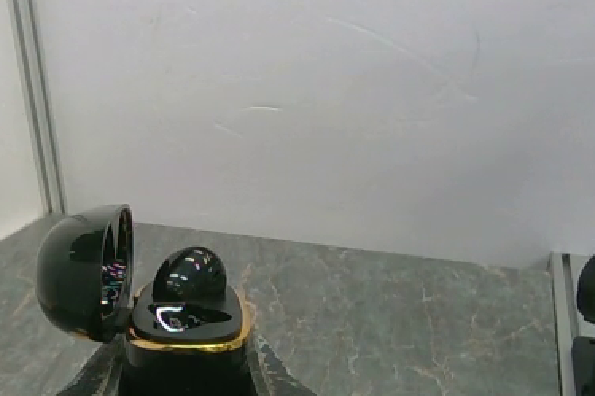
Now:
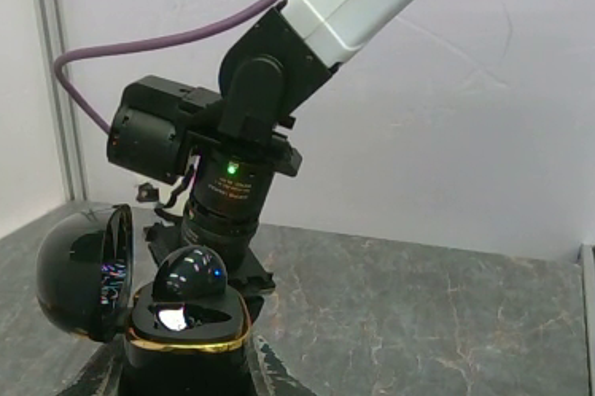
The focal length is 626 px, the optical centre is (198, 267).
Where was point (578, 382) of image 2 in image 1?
[549, 388]
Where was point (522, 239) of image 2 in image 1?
[494, 248]
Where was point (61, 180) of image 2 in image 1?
[38, 194]
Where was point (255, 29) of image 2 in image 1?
moved
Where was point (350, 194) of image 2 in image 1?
[326, 205]
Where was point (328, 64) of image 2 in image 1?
moved
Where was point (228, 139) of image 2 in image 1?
moved
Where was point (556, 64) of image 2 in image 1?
[522, 78]
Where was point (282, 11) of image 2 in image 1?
moved
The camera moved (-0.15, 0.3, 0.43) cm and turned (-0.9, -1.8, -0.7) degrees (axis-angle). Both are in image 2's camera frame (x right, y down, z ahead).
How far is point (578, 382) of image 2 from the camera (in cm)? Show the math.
Match in image 1: (549, 388)
Lens distortion: small
With the camera's turn undone = (549, 388) rotated by (0.9, 1.8, 0.7) degrees = (573, 384)
Disparity in x = 573 - 578 = -5 px, too small to triangulate
Depth ≈ 50.9 cm
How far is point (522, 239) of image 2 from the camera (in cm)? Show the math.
Match in image 1: (494, 248)
Lens distortion: small
With the camera's turn undone = (494, 248) rotated by (0.9, 1.8, 0.7) degrees = (519, 242)
Disparity in x = 519 - 522 = -3 px, too small to triangulate
Depth ≈ 75.0 cm
